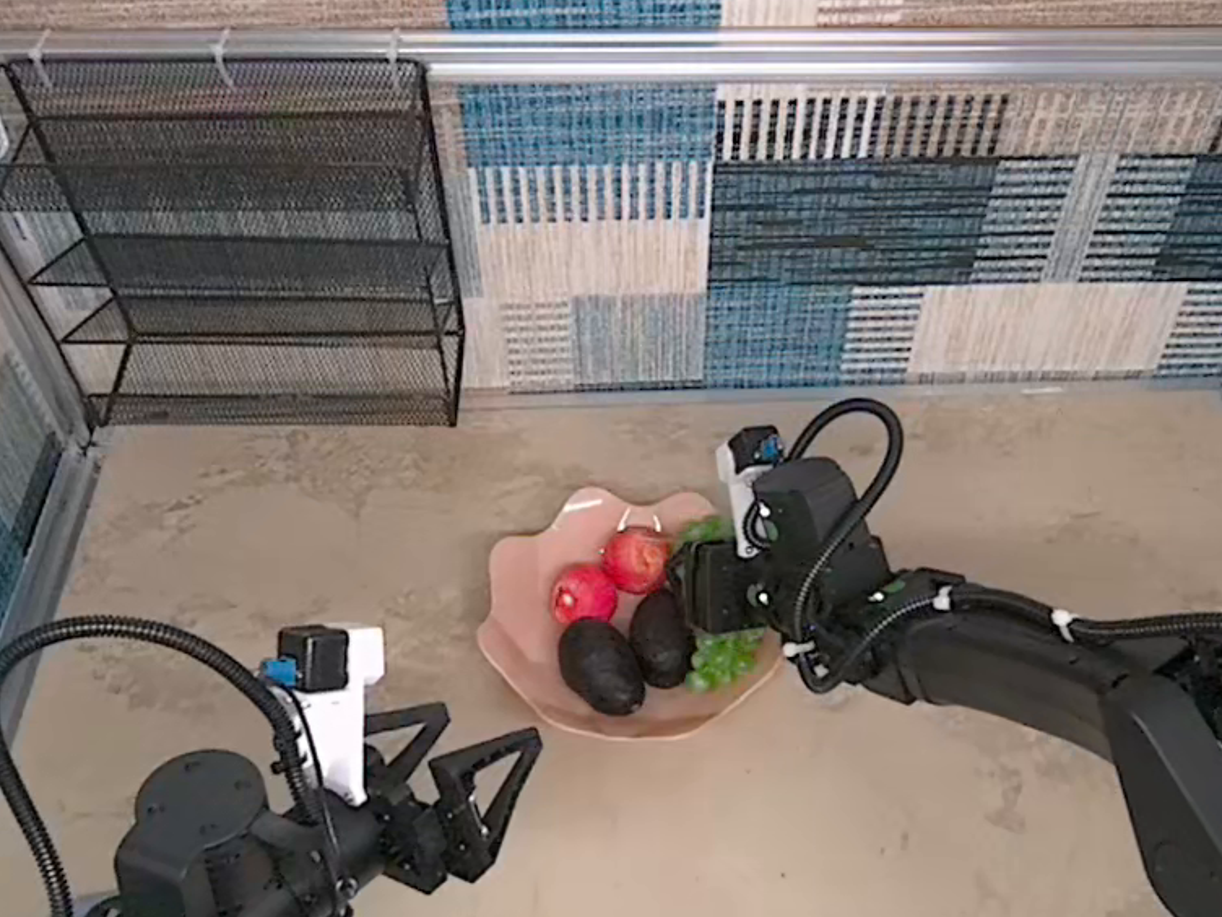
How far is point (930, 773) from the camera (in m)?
0.975
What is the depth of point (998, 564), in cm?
113.8
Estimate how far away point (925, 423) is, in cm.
121.3
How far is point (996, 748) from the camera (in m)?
0.986
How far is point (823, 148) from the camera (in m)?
1.069
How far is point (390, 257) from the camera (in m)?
1.147
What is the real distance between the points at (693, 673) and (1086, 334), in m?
0.569
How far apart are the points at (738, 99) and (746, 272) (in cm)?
18.2
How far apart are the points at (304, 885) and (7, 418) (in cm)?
73.1
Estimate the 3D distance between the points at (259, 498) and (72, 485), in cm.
21.6
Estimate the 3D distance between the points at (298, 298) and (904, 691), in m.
0.718
